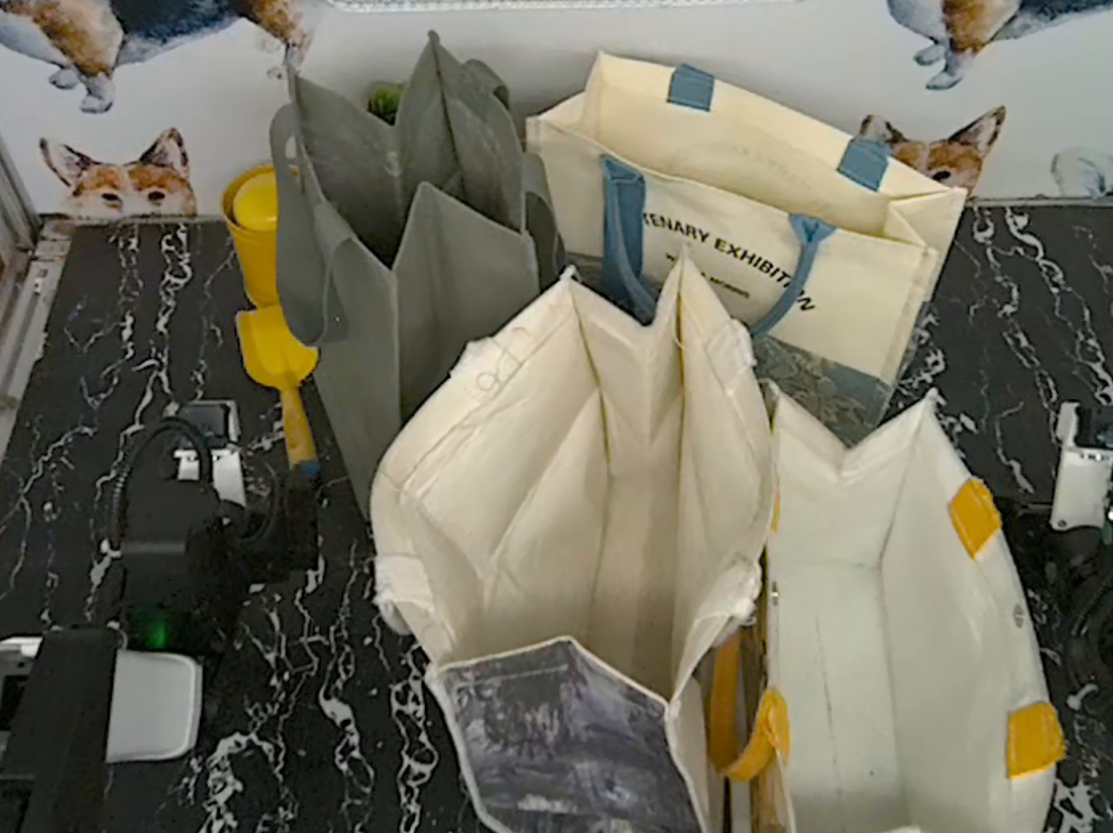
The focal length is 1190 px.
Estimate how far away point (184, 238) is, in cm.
123.5
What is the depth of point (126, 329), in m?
1.153
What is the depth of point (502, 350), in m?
0.798
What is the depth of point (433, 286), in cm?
93.3
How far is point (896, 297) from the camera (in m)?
0.926
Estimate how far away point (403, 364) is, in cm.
86.6
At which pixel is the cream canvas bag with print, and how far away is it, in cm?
(575, 505), 93.1 cm
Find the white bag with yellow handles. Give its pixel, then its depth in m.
(895, 712), 0.893 m
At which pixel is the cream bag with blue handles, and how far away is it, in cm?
(824, 241), 90.4 cm
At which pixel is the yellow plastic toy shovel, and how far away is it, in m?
(281, 353), 1.123 m
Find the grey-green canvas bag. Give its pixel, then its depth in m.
(414, 216), 0.852 m
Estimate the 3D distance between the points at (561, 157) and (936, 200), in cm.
29.9
